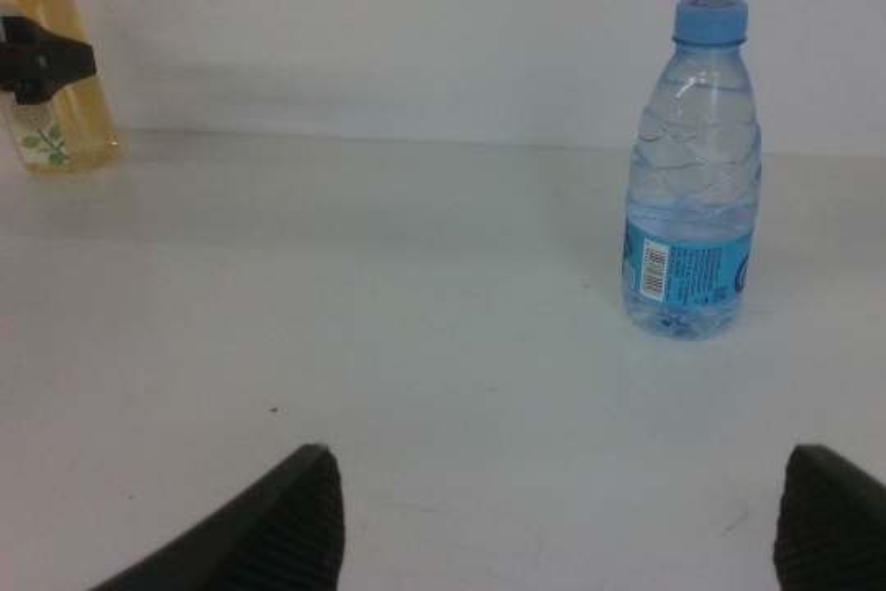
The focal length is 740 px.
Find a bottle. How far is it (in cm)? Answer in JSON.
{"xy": [694, 183], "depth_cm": 33.6}
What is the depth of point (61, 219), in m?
0.521
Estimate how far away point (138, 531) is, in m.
0.291
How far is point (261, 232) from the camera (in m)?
0.503
